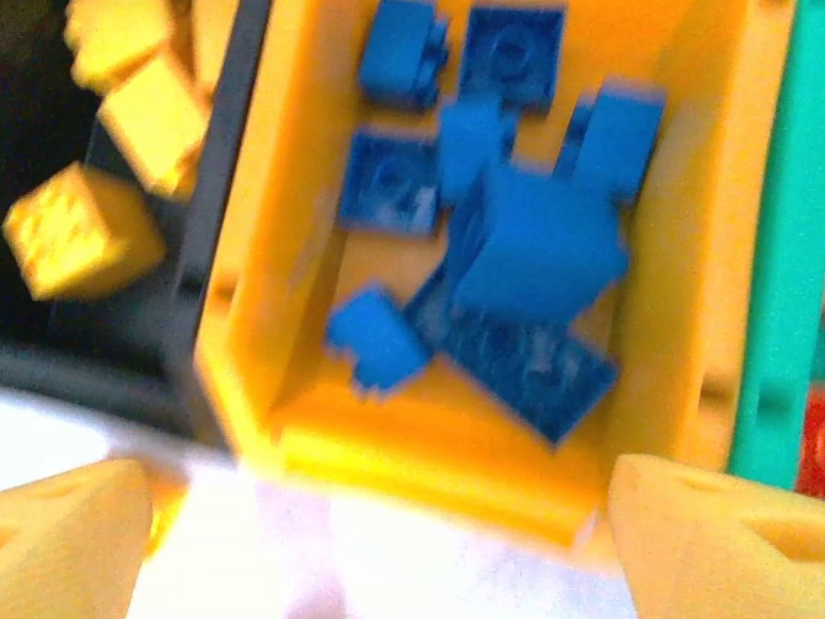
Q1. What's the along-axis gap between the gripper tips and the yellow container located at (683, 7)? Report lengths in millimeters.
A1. Approximately 119 mm

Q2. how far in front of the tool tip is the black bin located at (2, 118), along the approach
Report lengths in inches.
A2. Approximately 5.4 in

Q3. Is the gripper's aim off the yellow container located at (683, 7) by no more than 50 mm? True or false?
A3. False

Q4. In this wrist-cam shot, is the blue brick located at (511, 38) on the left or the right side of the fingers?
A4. Right

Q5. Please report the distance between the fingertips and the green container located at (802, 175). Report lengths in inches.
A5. Approximately 4.2 in

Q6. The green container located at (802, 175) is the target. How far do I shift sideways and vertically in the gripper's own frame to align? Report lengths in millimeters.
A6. Right by 89 mm; up by 39 mm

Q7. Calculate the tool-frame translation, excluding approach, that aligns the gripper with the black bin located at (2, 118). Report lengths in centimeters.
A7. Left by 13.3 cm; up by 3.2 cm

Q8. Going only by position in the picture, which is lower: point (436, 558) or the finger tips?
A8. Point (436, 558)

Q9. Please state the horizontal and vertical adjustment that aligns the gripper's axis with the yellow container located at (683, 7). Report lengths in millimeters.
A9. Right by 92 mm; up by 69 mm

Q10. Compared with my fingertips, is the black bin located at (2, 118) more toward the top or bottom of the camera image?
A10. Top

